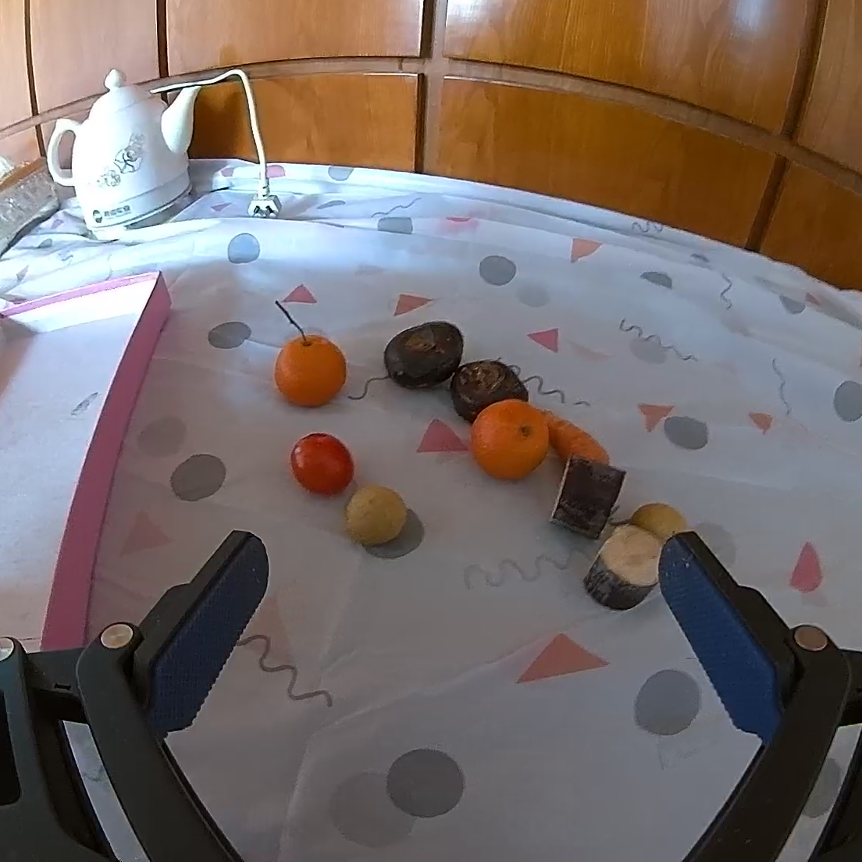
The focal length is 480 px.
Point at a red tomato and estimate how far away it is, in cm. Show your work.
Position in the image: (322, 463)
Endpoints: (300, 486), (343, 443)
Size in pixels = sqrt((343 - 300)^2 + (486 - 443)^2) = 61 px
True size ≈ 2.8 cm
Distance from the camera = focal length * true size / size in pixels = 480 * 2.8 / 61 = 22.0 cm
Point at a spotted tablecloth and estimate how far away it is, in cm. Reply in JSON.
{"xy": [746, 393], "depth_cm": 31.1}
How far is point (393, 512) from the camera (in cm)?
20.0
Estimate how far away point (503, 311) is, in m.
0.355
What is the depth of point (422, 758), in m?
0.135
